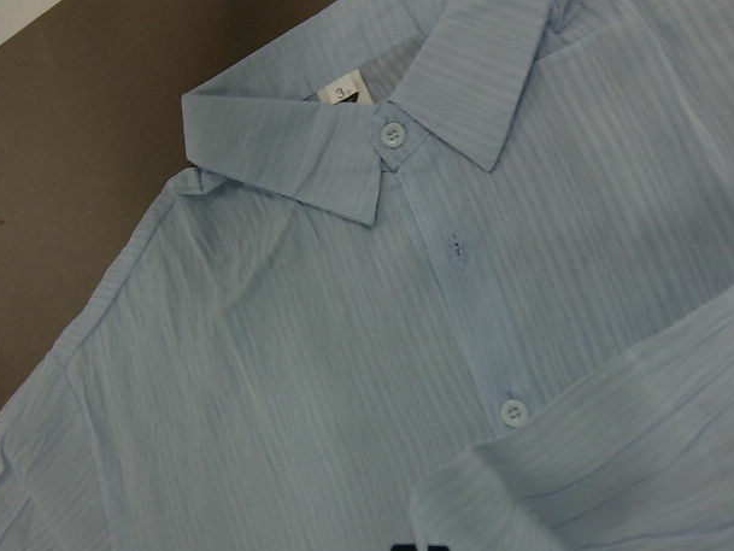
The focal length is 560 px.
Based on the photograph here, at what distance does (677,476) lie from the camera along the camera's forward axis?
0.216m

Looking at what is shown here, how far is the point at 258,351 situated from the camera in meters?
0.306

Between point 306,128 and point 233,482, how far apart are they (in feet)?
0.649

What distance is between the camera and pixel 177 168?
33.1 centimetres

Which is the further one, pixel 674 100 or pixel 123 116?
pixel 123 116

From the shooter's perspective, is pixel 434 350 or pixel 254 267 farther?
pixel 254 267

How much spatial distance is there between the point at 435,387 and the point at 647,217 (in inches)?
4.87

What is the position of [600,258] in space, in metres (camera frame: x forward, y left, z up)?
(0.250, -0.105, 0.008)

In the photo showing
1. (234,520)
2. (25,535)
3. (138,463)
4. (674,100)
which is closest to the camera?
(674,100)

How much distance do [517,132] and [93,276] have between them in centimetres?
26.4

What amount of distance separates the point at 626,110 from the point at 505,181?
6.1 cm

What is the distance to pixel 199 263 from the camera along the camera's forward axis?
1.057 feet

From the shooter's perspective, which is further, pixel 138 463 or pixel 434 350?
pixel 138 463

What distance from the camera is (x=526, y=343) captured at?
25.8 centimetres

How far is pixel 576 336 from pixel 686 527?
0.279 ft

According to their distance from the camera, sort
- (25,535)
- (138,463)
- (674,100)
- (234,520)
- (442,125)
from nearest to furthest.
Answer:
(674,100), (442,125), (234,520), (138,463), (25,535)

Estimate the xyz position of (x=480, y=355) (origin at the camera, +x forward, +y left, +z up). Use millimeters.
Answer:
(265, -54, -38)

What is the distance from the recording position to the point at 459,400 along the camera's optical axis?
267mm

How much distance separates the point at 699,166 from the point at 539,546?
171 millimetres

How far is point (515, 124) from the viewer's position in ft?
0.875

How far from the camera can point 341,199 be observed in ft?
0.962

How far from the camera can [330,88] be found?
0.299 meters

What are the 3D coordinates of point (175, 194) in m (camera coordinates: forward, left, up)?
(0.330, 0.113, 0.048)
